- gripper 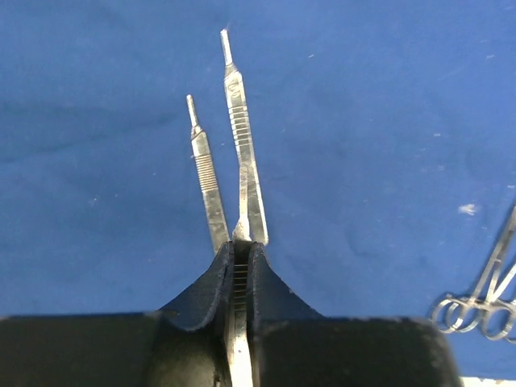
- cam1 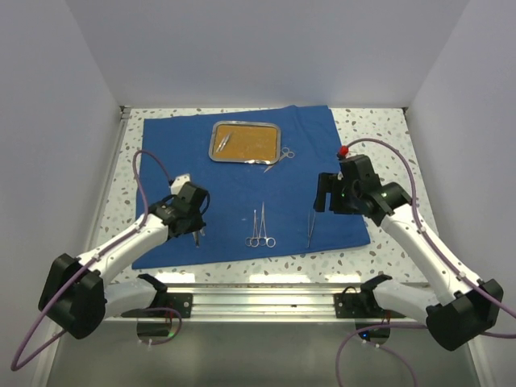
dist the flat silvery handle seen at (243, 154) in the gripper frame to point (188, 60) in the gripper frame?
About 0.058 m.
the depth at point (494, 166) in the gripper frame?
Approximately 0.199 m.
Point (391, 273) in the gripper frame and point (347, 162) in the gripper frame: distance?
roughly 0.085 m
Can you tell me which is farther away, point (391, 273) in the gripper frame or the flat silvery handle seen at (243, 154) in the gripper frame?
That's point (391, 273) in the gripper frame.
